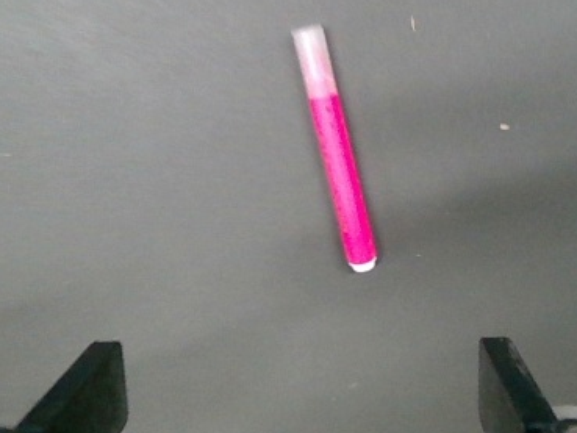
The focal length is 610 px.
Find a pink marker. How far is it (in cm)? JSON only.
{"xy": [311, 46], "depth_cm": 31.1}
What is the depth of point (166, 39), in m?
0.312
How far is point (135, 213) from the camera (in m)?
0.329
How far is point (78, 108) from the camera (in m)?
0.317
